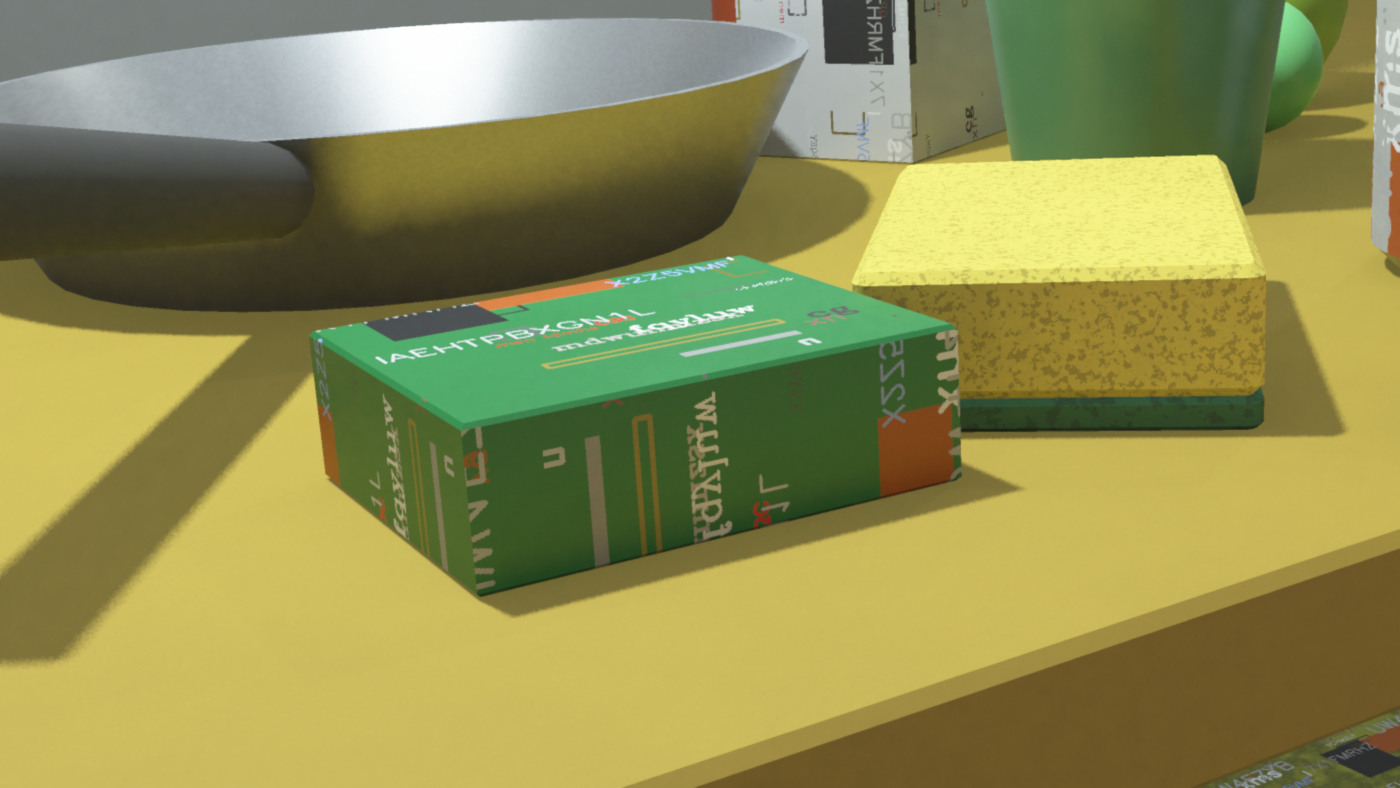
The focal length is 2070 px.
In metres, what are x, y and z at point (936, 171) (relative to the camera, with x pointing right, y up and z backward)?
(0.052, 0.049, -0.457)

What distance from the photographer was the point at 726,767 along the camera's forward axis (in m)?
0.25

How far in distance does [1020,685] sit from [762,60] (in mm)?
360

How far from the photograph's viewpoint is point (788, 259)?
517mm

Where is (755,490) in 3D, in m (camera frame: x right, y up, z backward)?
(0.009, -0.015, -0.326)

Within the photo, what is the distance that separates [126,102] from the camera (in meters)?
0.64

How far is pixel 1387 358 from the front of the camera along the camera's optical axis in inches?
15.73

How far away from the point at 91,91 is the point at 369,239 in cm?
19.5

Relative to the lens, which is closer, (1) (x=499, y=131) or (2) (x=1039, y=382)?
(2) (x=1039, y=382)

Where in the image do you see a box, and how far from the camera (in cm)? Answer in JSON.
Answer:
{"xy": [633, 416], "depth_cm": 31.3}

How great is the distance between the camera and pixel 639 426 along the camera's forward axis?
0.31 metres

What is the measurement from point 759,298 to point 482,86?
33.8 cm

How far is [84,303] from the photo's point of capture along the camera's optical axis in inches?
20.47

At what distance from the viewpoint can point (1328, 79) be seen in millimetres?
747

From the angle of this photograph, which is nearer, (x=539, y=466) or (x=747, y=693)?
(x=747, y=693)

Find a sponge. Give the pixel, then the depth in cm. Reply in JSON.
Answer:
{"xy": [1082, 290], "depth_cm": 35.9}

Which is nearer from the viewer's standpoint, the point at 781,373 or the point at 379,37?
the point at 781,373

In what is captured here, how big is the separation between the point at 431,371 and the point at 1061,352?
11.1 centimetres

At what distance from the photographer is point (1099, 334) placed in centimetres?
36.1
